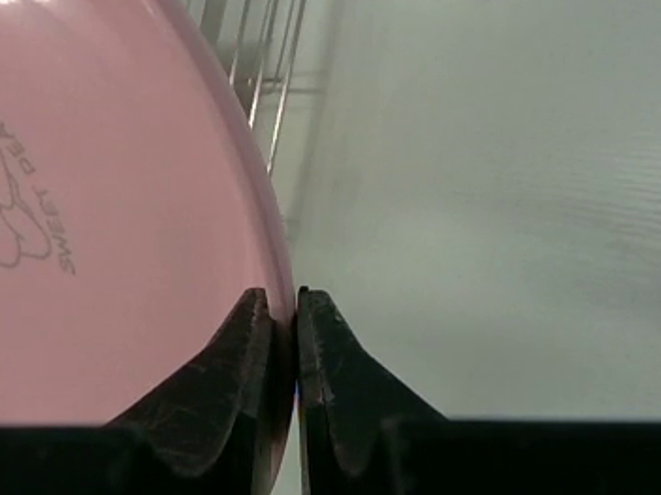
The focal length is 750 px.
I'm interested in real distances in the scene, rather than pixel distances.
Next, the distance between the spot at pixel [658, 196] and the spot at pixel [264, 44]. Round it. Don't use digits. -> Thirty-three centimetres.
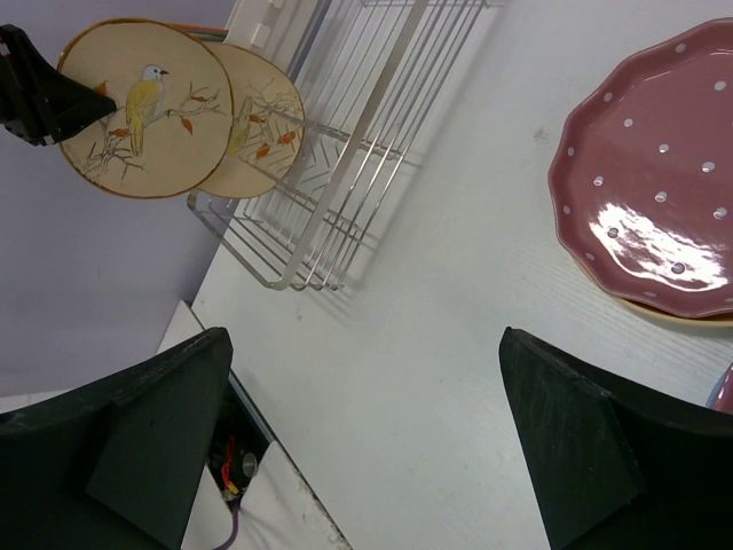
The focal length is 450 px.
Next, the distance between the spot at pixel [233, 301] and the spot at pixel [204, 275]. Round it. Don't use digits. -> Sixteen centimetres.
